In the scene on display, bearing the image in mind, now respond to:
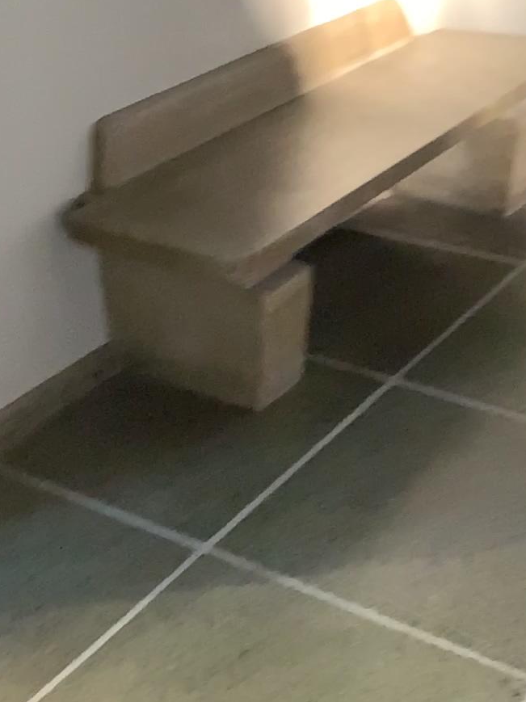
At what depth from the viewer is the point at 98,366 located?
306cm

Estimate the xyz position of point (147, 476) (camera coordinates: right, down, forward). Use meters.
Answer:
(-0.24, 0.25, 2.72)

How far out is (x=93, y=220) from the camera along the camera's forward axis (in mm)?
2792

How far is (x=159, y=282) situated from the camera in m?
2.82

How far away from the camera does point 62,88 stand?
2.81 metres

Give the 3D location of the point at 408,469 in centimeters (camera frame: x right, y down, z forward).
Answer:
(30, 24, 267)

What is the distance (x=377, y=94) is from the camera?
133 inches

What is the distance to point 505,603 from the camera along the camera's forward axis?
2289mm

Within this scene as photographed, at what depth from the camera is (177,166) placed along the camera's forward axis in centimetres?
304

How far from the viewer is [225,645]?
226 centimetres

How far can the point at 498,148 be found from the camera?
3.70 meters

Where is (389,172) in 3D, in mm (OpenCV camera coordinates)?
(290, -407, 2939)
